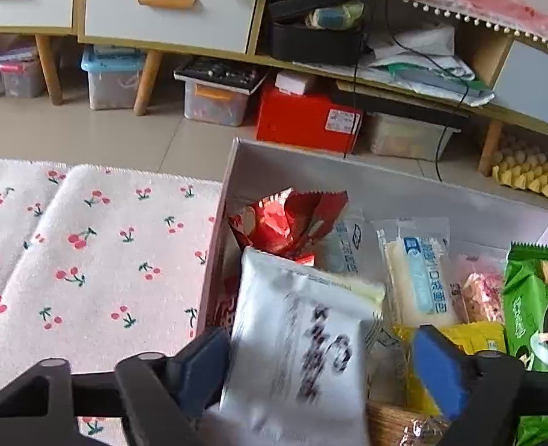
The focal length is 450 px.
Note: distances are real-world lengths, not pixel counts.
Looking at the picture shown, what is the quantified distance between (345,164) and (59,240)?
0.180 meters

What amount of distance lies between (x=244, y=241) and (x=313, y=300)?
0.274ft

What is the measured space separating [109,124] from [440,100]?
0.734m

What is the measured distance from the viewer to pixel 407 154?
1.036 metres

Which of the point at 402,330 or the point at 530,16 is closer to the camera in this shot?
the point at 402,330

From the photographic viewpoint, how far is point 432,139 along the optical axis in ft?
3.313

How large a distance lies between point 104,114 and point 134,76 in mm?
112

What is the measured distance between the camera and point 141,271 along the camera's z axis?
0.235 m

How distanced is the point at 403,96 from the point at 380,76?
0.077 metres

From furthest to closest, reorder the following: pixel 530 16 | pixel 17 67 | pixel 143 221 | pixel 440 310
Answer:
1. pixel 17 67
2. pixel 530 16
3. pixel 143 221
4. pixel 440 310

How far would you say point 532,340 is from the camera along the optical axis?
177 millimetres

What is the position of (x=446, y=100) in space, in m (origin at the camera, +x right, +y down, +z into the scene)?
(0.363, -0.265, 0.882)

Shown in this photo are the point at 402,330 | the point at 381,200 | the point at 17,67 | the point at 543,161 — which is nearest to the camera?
the point at 402,330

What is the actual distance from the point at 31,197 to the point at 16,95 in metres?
0.912

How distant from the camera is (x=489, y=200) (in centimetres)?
28.9

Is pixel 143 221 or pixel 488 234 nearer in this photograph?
pixel 143 221

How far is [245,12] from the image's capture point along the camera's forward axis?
809mm

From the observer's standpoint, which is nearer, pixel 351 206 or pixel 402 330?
pixel 402 330

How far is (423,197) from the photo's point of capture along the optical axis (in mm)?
289

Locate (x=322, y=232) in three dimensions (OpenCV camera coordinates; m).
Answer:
(0.025, 0.005, 0.224)

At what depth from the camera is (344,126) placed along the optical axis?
96.3 centimetres

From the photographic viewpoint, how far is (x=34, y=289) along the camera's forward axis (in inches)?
8.31

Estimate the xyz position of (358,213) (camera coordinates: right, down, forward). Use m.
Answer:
(0.055, -0.006, 0.291)
